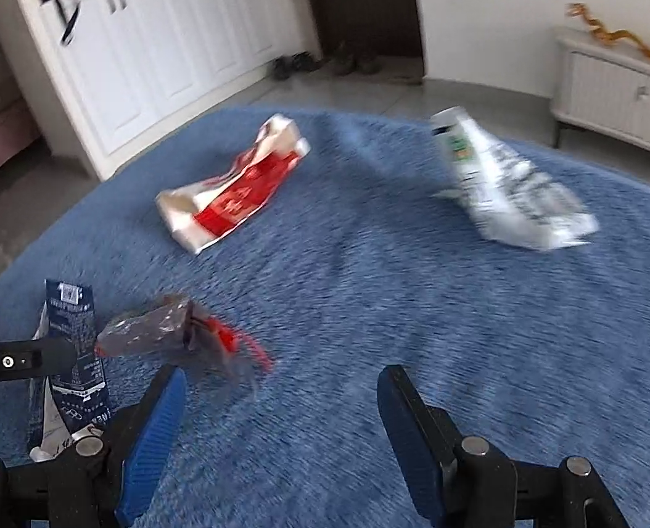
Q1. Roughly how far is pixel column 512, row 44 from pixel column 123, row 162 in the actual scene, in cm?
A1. approximately 183.8 cm

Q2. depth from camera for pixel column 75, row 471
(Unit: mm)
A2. approximately 58 mm

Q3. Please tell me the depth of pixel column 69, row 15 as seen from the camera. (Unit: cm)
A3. approximately 108.7 cm

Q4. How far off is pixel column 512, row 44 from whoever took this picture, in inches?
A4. approximately 47.2 in

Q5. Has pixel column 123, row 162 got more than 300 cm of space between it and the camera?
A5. no

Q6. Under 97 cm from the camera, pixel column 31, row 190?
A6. no

